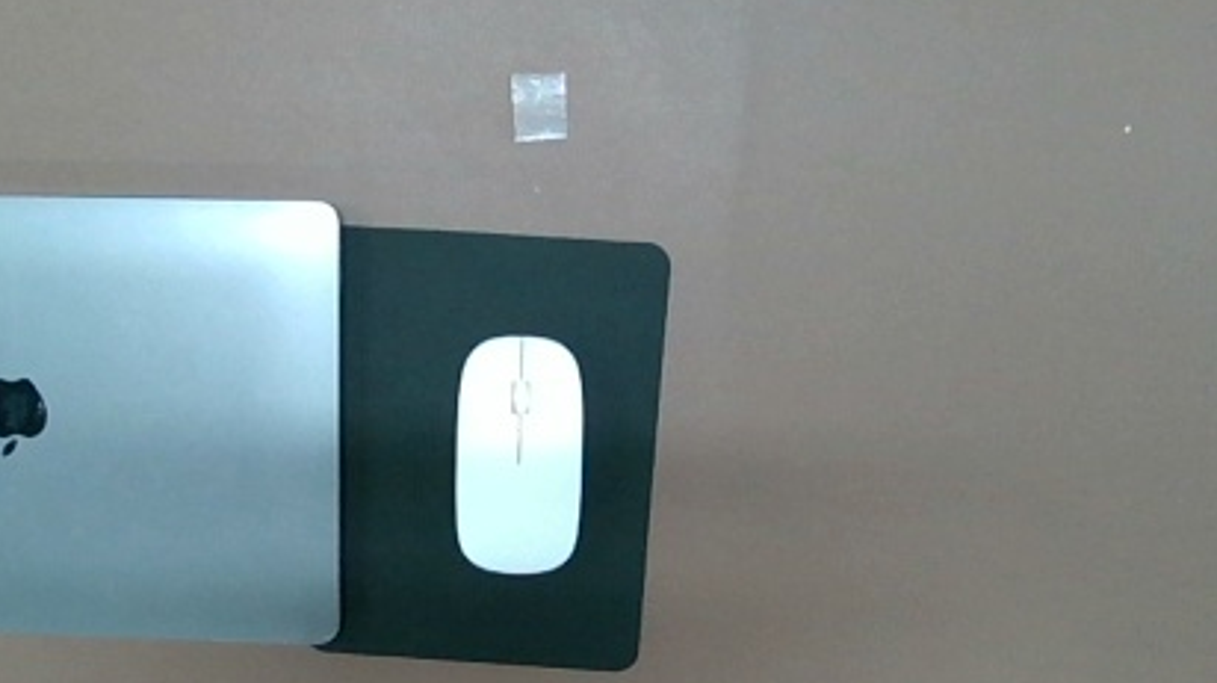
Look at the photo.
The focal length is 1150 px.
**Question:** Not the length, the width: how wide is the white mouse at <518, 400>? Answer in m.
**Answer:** 0.058 m

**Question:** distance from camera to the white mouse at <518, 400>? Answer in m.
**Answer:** Looks like 0.534 m.

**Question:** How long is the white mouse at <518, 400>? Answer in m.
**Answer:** It's 0.113 m long.

